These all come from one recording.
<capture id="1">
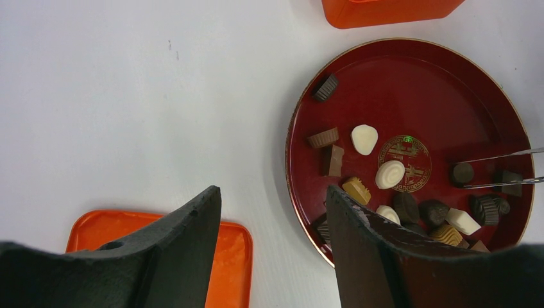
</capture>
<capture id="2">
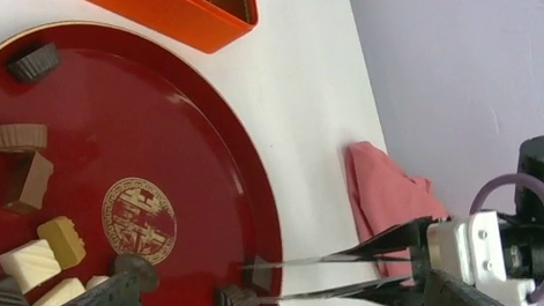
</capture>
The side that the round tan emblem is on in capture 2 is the left.
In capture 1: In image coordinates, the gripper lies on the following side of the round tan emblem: left.
